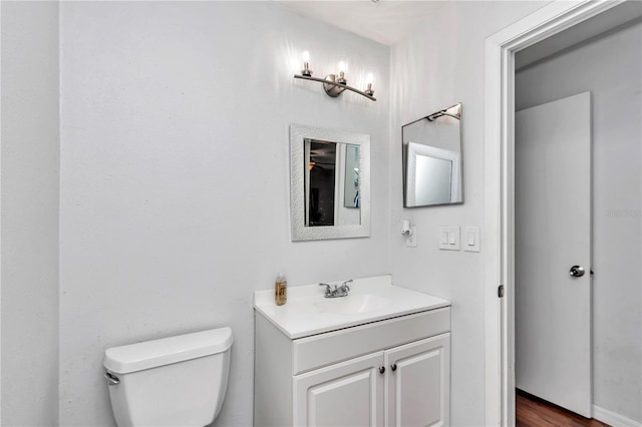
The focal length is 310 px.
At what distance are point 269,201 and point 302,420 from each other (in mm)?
994

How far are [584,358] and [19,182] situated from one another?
2850 millimetres

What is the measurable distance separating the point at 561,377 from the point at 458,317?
3.50 feet

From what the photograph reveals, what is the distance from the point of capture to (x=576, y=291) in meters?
1.93

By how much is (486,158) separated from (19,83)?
1.75m

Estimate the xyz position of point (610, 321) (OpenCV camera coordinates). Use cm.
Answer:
(173, 64, 184)

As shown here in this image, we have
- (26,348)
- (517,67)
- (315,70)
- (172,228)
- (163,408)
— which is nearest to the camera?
(26,348)

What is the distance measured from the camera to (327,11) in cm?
172

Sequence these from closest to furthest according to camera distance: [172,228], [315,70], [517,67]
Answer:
[172,228] < [315,70] < [517,67]

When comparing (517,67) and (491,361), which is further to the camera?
(517,67)

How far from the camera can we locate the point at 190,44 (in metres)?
1.46

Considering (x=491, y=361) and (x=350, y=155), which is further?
(x=350, y=155)

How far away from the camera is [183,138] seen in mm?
1442

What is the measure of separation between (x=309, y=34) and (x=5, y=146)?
59.2 inches

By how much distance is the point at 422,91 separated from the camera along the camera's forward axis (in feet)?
5.96

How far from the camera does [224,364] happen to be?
4.36 feet

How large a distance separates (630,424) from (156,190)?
2832 millimetres

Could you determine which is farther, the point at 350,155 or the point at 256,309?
the point at 350,155

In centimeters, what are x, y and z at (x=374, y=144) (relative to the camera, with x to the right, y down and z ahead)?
(35, -44, 198)

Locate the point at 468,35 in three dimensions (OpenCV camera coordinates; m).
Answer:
(0.75, -0.90, 1.56)

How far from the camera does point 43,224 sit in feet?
3.44

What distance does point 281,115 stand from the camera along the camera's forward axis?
66.1 inches

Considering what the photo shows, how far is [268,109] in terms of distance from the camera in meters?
1.64
